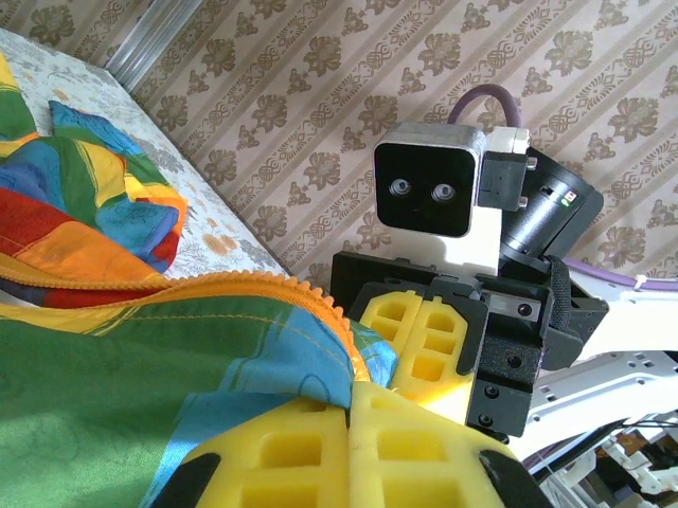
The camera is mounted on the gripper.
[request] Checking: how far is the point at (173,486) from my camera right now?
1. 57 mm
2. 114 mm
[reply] 1
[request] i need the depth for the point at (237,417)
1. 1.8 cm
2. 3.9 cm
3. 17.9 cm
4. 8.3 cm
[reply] 4
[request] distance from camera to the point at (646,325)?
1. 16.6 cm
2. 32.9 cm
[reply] 2
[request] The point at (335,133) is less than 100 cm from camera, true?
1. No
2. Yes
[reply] 2
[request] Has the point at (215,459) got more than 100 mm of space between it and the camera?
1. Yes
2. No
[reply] 2
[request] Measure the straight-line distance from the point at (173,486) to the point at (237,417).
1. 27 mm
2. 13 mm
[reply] 1
